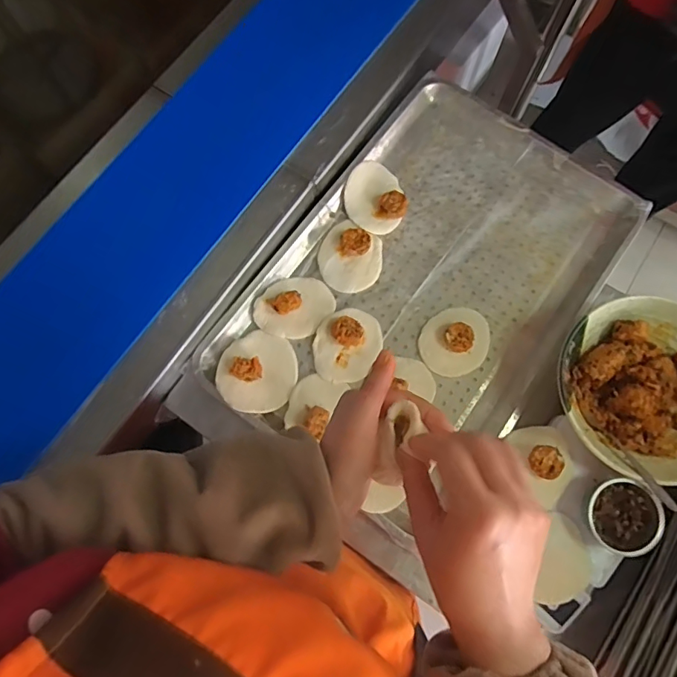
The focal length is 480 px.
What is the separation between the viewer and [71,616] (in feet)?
0.658

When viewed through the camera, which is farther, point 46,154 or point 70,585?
point 46,154

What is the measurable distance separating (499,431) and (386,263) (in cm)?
27.2

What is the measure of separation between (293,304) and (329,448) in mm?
331

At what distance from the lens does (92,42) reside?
1.371 meters

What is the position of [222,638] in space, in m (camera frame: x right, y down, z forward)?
(-0.053, 0.137, 0.220)

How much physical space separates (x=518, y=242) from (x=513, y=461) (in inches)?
18.51

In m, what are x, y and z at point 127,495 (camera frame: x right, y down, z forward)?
(-0.134, 0.100, 0.305)

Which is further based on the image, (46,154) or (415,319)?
(46,154)

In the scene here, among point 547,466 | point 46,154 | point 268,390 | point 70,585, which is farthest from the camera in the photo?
point 46,154

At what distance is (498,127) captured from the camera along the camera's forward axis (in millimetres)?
704

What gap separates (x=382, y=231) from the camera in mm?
690

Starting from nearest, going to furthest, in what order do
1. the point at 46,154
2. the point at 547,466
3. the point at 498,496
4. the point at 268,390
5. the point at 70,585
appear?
the point at 70,585 < the point at 498,496 < the point at 547,466 < the point at 268,390 < the point at 46,154

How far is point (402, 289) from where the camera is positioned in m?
0.677

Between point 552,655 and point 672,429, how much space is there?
44.0cm

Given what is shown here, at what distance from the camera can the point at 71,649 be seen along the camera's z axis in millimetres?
188

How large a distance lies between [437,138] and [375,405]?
1.764 feet

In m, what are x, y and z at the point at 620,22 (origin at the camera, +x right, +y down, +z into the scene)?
(0.508, -0.569, 0.867)

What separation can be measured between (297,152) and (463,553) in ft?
1.842

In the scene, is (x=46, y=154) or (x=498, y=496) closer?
(x=498, y=496)

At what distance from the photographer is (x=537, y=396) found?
62.8 cm

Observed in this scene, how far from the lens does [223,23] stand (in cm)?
70.7

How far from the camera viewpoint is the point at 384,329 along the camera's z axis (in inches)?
26.13
